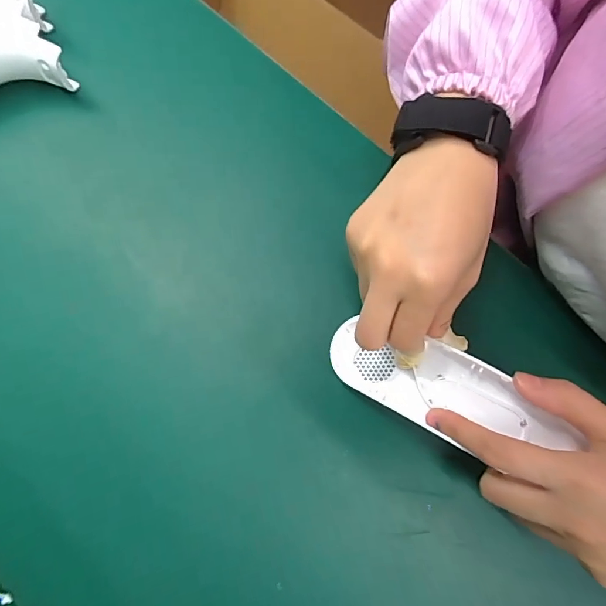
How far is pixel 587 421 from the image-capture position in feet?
0.750

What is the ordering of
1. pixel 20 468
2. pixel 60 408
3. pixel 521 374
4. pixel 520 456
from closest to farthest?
1. pixel 520 456
2. pixel 521 374
3. pixel 20 468
4. pixel 60 408

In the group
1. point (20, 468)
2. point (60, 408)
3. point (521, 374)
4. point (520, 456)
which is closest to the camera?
point (520, 456)

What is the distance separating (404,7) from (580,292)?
21.1cm

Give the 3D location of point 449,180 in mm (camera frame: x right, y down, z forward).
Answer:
(77, -65, 226)

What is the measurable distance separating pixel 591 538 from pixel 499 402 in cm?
8.3

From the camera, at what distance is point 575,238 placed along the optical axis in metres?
0.259

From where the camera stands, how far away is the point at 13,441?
310 millimetres

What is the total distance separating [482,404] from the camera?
27.0 centimetres

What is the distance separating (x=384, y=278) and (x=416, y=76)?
0.438ft

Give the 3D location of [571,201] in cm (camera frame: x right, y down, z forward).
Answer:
(15.3, -5.8, 24.5)

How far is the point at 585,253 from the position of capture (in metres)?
0.259

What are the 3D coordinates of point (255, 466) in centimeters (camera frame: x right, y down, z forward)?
(-5.5, 18.6, 48.9)

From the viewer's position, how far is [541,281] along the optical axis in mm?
319

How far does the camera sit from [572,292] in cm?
28.8

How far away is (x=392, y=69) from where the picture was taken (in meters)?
0.285

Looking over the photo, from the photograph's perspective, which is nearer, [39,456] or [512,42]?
[512,42]

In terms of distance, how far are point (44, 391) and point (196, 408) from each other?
136mm

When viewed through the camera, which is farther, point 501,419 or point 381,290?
point 501,419

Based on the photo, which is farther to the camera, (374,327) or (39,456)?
(39,456)

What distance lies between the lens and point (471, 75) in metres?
0.236

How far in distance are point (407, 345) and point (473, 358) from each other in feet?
0.155

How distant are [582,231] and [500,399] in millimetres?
111
